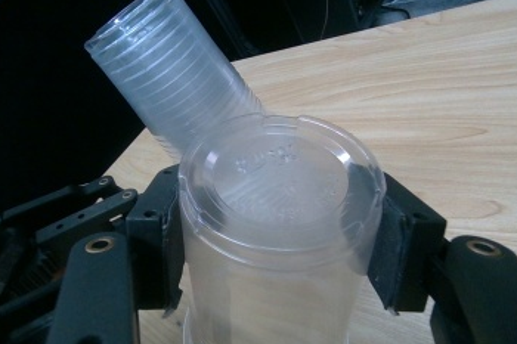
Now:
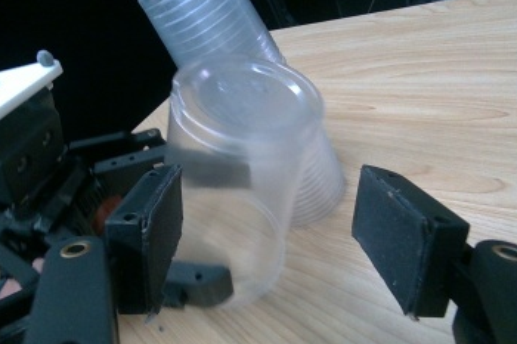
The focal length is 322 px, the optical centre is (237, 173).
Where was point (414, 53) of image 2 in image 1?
[380, 75]
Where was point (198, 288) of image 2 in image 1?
moved
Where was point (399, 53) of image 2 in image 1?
[366, 76]
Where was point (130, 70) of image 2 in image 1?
[93, 110]
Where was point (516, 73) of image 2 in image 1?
[484, 88]
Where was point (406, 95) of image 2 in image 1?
[381, 118]
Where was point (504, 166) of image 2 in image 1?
[496, 186]
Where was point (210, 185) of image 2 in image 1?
moved
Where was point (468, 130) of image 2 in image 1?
[451, 150]
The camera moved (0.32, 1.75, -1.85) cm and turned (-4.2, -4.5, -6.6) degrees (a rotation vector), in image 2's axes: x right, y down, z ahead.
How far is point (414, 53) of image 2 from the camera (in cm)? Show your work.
In image 1: (380, 75)
Lens distortion: small
Without the rotation = (380, 75) rotated by (4.2, 4.5, 6.6) degrees = (428, 64)
Shift in x = 428 - 414 = 14 px
Pixels from centre = 428 - 237 = 191 px
Depth = (focal length * move right - pixels from centre * move ahead) / shift = (322 * 0.32 - 191 * (-1.85)) / 14 = (103.04 - (-353.35)) / 14 = 456.39 / 14 = 32.6 cm
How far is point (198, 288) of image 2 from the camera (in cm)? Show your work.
In image 1: it moved, so can't triangulate
Estimated depth ≈ 12.5 cm
